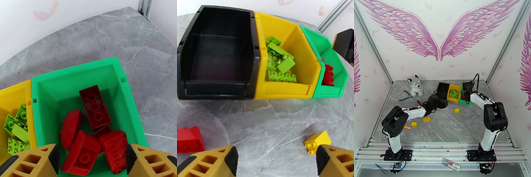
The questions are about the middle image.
<question>Estimate how much forward motion is left before the fingertips draw even with the yellow lego at [316, 141]. Answer in inches. A rough figure will do.</question>
<answer>3</answer>
<question>Measure the sideways offset of the red lego at [184, 139] from the jaws. Answer in inches. A rough figure will do. Count right as positive.</question>
<answer>-5</answer>
<question>Does the yellow lego at [316, 141] lie left or right of the jaws?</question>
<answer>right</answer>
